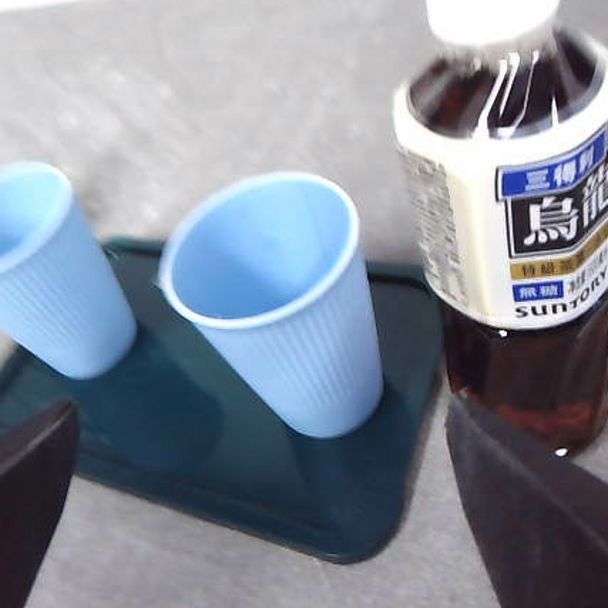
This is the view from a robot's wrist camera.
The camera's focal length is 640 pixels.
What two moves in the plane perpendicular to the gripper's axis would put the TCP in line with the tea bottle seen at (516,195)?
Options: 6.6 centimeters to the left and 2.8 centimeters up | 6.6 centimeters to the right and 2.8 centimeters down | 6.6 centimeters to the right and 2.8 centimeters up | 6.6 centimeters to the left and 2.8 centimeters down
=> 6.6 centimeters to the right and 2.8 centimeters up
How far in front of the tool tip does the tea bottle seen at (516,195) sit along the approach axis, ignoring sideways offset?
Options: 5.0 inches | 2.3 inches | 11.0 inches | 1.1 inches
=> 2.3 inches
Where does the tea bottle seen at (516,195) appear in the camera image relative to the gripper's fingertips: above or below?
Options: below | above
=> above
